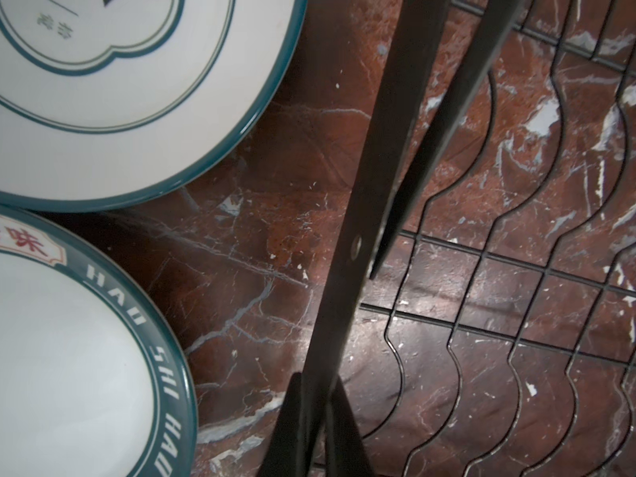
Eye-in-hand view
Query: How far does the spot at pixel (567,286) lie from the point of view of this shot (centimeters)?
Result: 16.4 cm.
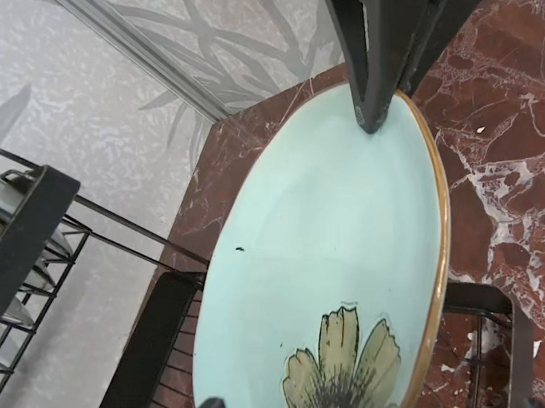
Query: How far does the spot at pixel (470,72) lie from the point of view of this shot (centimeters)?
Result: 37.9 cm.
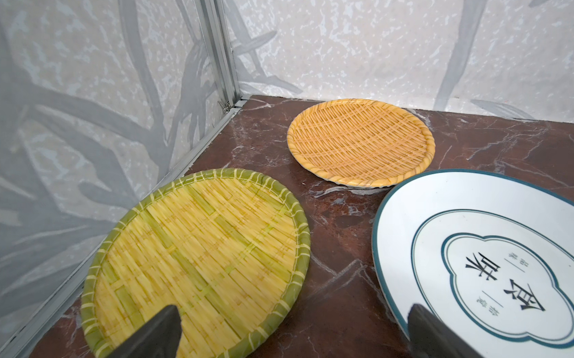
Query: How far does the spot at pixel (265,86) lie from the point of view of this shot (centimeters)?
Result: 47.2 cm.
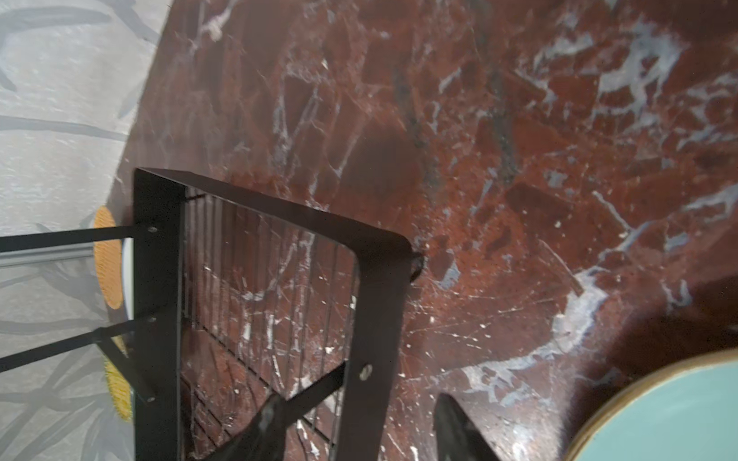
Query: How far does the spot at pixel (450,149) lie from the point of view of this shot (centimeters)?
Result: 17.4 cm.
